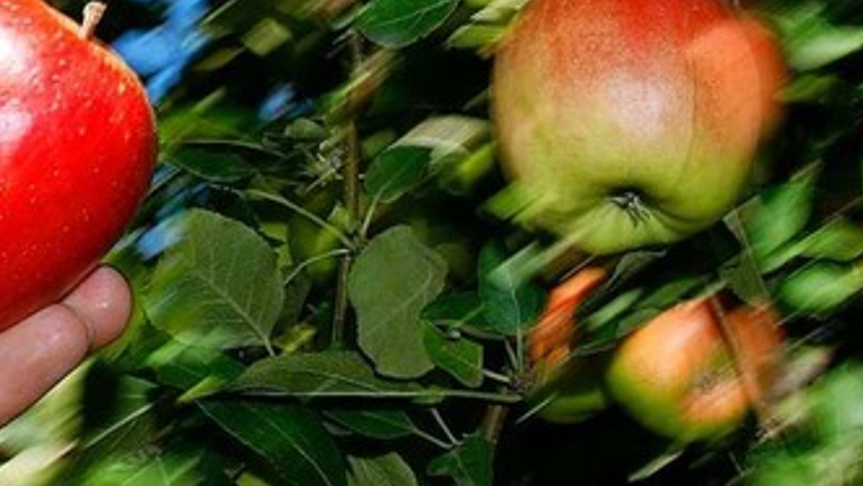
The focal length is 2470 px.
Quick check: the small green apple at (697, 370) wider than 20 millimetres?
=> yes
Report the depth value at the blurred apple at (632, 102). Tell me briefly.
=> Around 712 millimetres.
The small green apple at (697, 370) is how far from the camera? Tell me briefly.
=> 726 millimetres.
